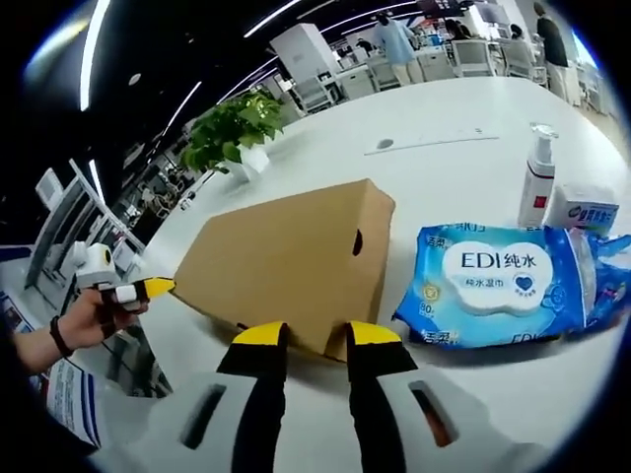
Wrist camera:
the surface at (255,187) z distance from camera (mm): 598
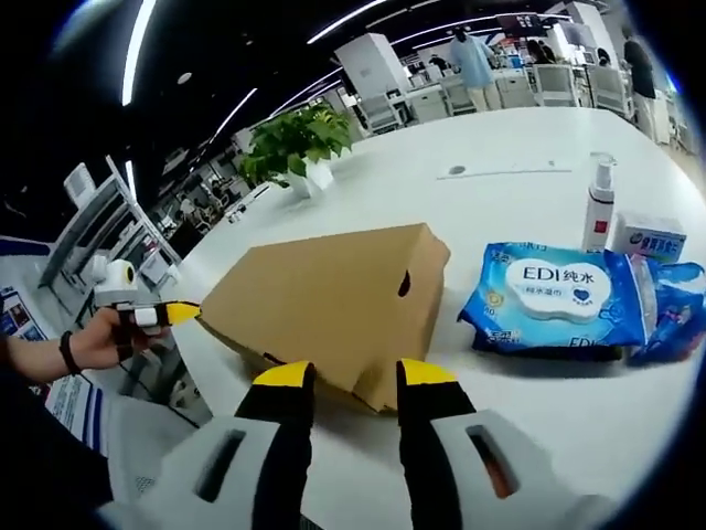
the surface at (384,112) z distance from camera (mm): 2669
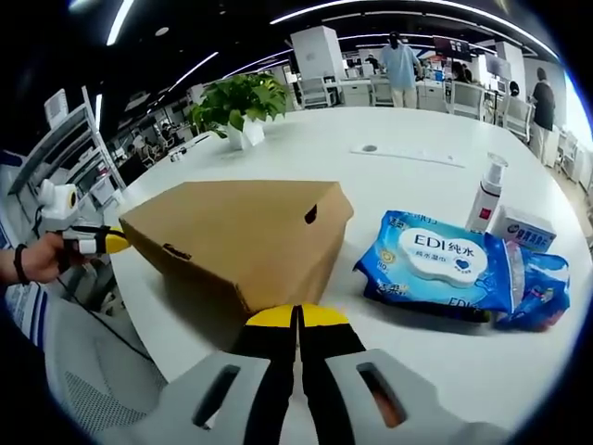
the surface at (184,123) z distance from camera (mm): 4983
